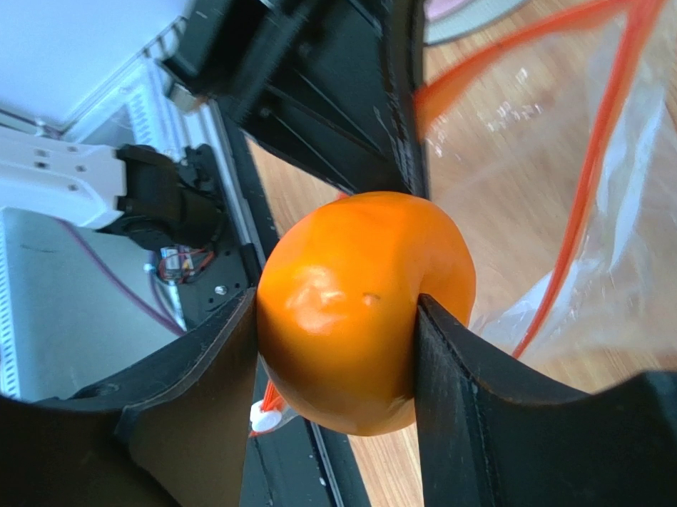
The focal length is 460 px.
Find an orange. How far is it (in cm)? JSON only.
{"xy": [374, 251], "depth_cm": 12.3}
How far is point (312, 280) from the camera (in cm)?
12.1
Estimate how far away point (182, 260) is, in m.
0.551
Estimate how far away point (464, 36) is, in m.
0.434
